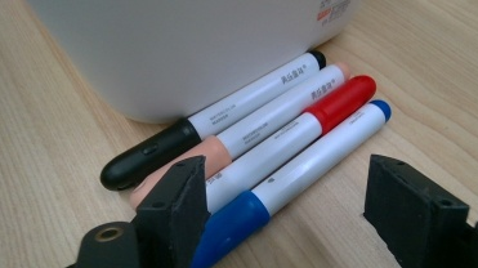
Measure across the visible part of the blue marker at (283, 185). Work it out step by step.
Physical size: about 1.4 cm
Edge pixels: (274, 173), (293, 198)
Size in pixels = sqrt((293 - 274)^2 + (198 - 173)^2) = 31 px
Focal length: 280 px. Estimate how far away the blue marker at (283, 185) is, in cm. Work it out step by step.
Depth = focal length * physical size / size in pixels = 280 * 1.4 / 31 = 12.6 cm
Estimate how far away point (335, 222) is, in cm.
13.2
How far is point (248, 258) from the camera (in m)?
0.123
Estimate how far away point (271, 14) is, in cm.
11.9
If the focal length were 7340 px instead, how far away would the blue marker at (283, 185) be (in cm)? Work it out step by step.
Depth = focal length * physical size / size in pixels = 7340 * 1.4 / 31 = 331.5 cm
